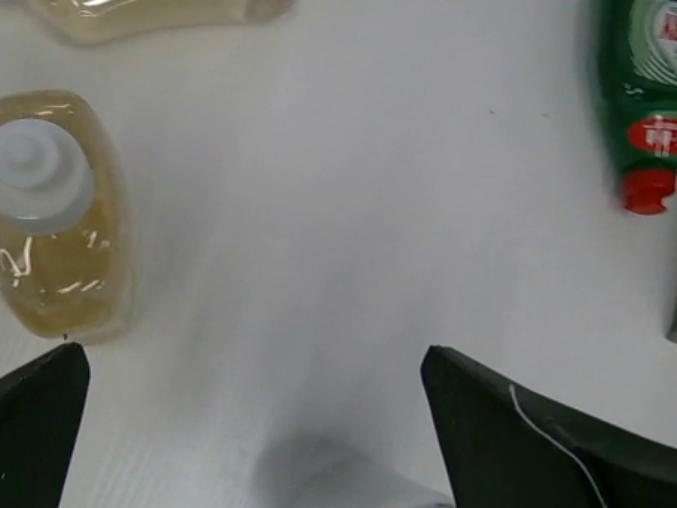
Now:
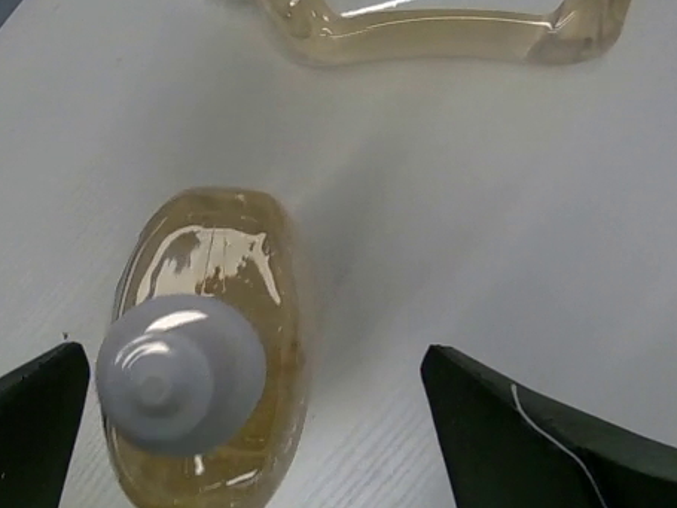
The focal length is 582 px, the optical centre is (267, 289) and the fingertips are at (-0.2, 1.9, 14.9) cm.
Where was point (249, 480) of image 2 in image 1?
[97, 288]
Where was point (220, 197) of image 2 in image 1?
[31, 96]
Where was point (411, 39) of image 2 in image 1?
[151, 13]
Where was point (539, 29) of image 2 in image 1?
out of view
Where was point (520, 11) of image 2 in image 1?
out of view
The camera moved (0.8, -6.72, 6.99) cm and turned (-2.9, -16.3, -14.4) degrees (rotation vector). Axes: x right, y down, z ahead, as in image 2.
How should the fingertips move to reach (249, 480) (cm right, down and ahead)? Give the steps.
Match in image 1: (97, 288)
Lens distortion: small
With the camera's turn undone = (97, 288) rotated by (2.9, 16.3, 14.4) degrees = (274, 239)
Disparity in y = 239 - 480 = -241 px
Pixels from centre = 239 - 289 = -50 px
Depth = (focal length × move down - pixels from centre × move ahead) / disparity = (582 × (-6.72) - (-50) × 6.99) / (-241) = (-3911.04 - (-349.5)) / (-241) = -3561.54 / (-241) = 14.8 cm
Right of the camera = (x - centre x) × depth / focal length = (249 - 267) × 14.8 / 582 = -0.5 cm
Down from the camera = (y - centre y) × depth / focal length = (480 - 289) × 14.8 / 582 = 4.9 cm
Offset = (right, down, depth) - fingertips = (-0.5, 4.9, 14.8) - (-0.2, 1.9, 14.9) = (-0.3, 3.0, -0.1) cm
Between the fingers? no
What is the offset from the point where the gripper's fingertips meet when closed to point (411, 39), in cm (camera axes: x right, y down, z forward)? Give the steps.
Match in image 1: (151, 13)
Lens distortion: small
With the camera's turn undone = (151, 13) rotated by (2.9, 16.3, 14.4) degrees = (394, -24)
Disparity in y = -24 - 39 = -63 px
Pixels from centre = -24 - 289 = -313 px
Depth = (focal length × move down - pixels from centre × move ahead) / disparity = (582 × (-6.72) - (-313) × 6.99) / (-63) = (-3911.04 - (-2187.87)) / (-63) = -1723.17 / (-63) = 27.4 cm
Right of the camera = (x - centre x) × depth / focal length = (411 - 267) × 27.4 / 582 = 6.8 cm
Down from the camera = (y - centre y) × depth / focal length = (39 - 289) × 27.4 / 582 = -11.8 cm
Offset = (right, down, depth) - fingertips = (6.8, -11.8, 27.4) - (-0.2, 1.9, 14.9) = (7.0, -13.7, 12.5) cm
Between the fingers? no
